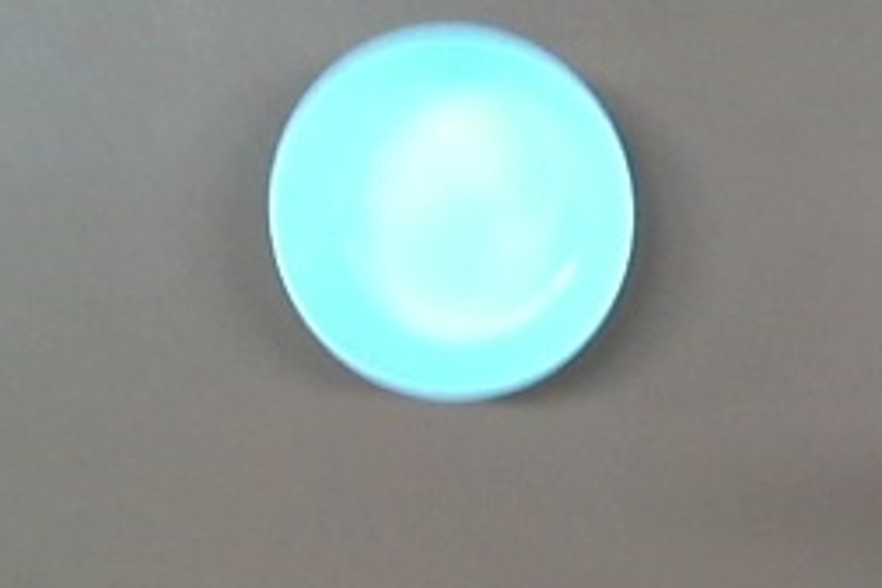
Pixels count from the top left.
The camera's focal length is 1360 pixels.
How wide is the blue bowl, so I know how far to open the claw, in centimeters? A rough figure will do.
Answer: 13 cm.
